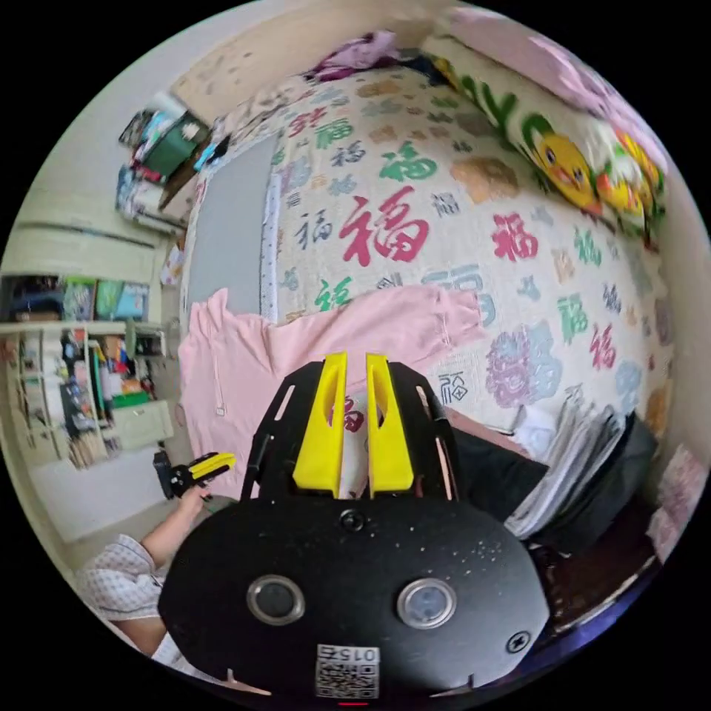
> the surface at (202, 441) vs the surface at (330, 315), which is further away
The surface at (202, 441)
> If I'm looking through this camera, how far away is the surface at (222, 257)?
74.5 cm
> If you stretched a string from the surface at (440, 351) straight to the surface at (202, 441), how long would it be?
107.5 cm
> Give the depth of the surface at (473, 198) relative to the camera.
43.2 cm
> Which of the surface at (314, 519) and the surface at (440, 351) is the camera farther from?
The surface at (440, 351)
> camera to the surface at (342, 202) distance pls
55.8 cm
